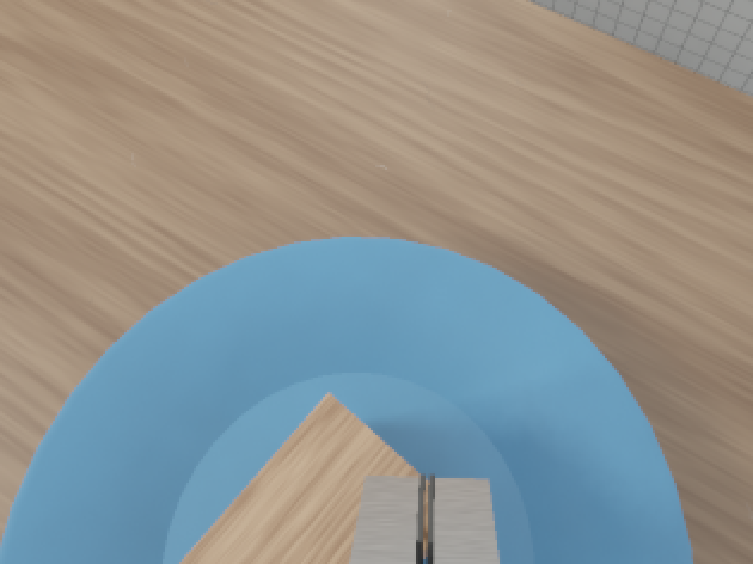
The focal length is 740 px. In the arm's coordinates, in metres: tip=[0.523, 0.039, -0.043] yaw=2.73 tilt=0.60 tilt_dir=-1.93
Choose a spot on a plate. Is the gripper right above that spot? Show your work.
Plate: at (407, 376)
Where the gripper would land if lowered vertically: (427, 521)
Offset right in the picture ≈ -0.010 m
Offset up in the picture ≈ 0.047 m
Picture right, in the arm's axes = (cos(yaw), sin(yaw)) = (cos(2.73), sin(2.73)) = (-0.916, 0.400)
Picture up, in the arm's axes = (-sin(yaw), cos(yaw)) = (-0.400, -0.916)
Move = offset right × picture right + offset up × picture up = -0.010 × (-0.916, 0.400) + 0.047 × (-0.400, -0.916) = (-0.010, -0.047) m
New position = tip + move = (0.523, 0.039) + (-0.010, -0.047) = (0.513, -0.008) m
Length of the move = √((-0.010)² + (-0.047)²) = 0.048 m
Lined up (within 0.02 m)? 0.048 ≥ 0.02, so no
